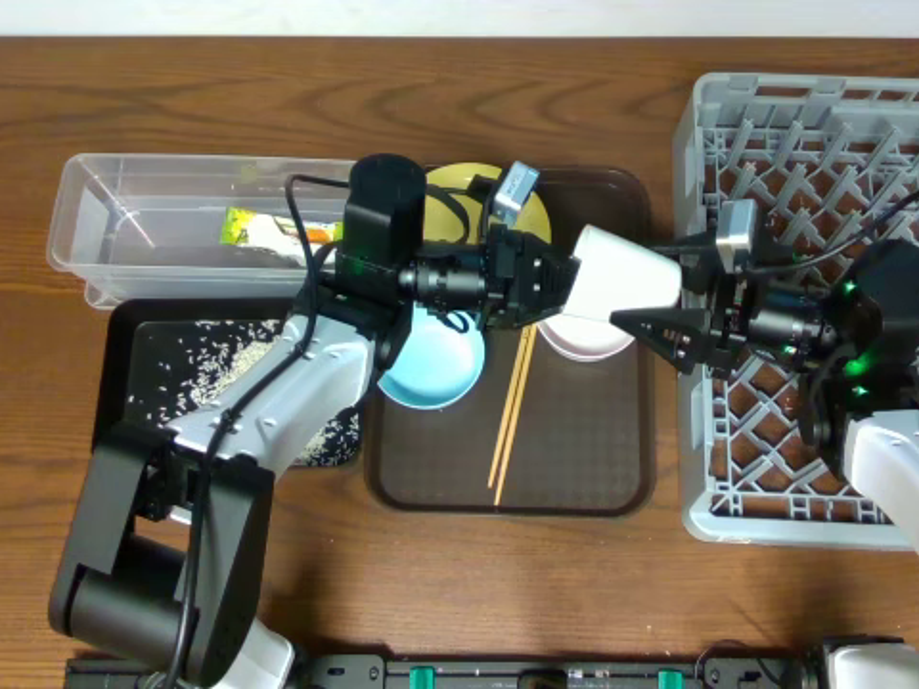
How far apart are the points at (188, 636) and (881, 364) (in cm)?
49.7
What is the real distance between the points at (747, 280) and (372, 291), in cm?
28.9
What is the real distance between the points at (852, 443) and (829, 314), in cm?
9.8
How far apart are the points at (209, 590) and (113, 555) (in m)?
0.06
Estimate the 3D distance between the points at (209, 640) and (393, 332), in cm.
27.0
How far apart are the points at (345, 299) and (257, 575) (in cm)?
23.5
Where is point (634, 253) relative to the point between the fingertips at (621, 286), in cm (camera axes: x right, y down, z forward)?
1.2, -2.7, 0.8
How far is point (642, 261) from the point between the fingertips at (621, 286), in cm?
3.2
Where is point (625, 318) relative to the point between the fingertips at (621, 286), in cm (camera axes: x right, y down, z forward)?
0.0, 2.7, -2.0
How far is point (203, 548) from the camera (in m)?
0.45
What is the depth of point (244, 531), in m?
0.45
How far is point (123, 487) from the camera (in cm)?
45.5
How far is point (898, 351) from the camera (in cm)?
61.3
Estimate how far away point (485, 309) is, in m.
0.68
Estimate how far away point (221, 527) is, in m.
0.45
